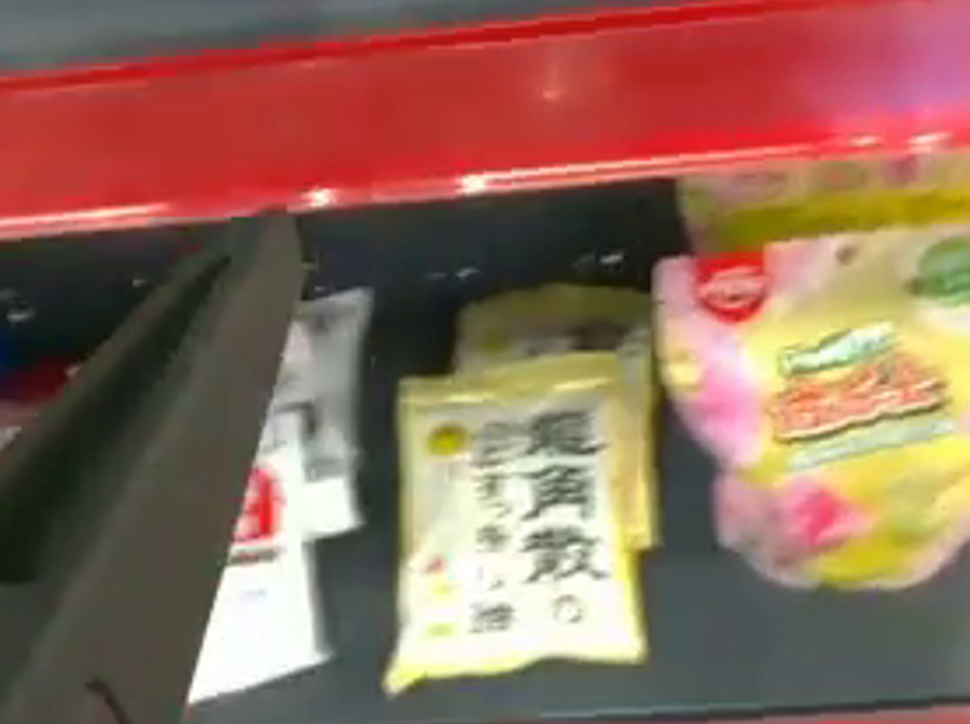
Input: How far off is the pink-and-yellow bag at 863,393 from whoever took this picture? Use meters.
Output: 0.535 m from the camera.
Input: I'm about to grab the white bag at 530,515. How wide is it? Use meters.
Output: Something like 0.123 m.
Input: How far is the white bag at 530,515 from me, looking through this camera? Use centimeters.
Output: Looks like 63.7 cm.
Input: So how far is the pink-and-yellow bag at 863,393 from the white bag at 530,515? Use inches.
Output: Somewhere around 8.2 in.
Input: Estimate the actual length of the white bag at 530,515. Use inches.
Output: I'd put the white bag at 530,515 at 6.9 in.
